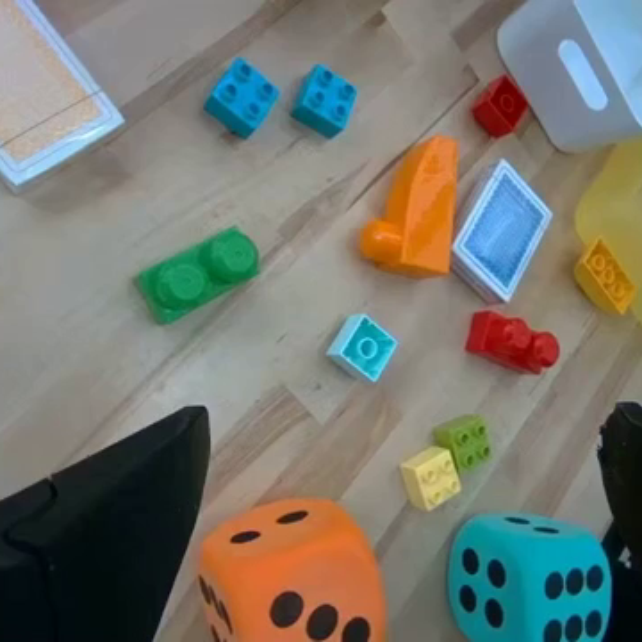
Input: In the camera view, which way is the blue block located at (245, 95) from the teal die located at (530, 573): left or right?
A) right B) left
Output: B
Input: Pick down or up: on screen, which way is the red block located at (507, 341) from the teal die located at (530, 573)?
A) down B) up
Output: B
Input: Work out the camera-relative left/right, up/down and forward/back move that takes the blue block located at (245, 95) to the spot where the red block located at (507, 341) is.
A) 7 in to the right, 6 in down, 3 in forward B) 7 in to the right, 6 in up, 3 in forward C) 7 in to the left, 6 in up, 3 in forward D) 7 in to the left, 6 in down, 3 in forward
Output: A
